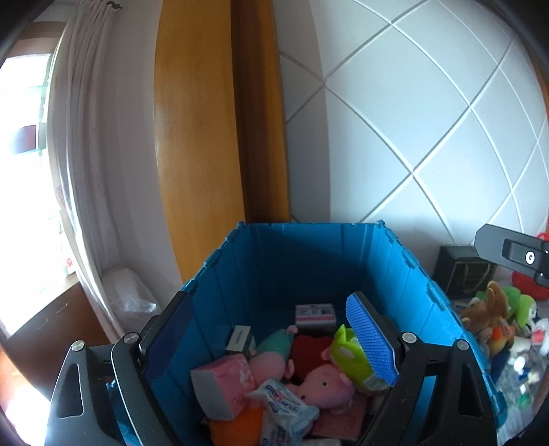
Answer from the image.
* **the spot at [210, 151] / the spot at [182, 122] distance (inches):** 5.4
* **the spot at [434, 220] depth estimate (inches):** 23.8
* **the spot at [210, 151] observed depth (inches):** 21.8
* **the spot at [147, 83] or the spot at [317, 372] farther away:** spot at [147, 83]
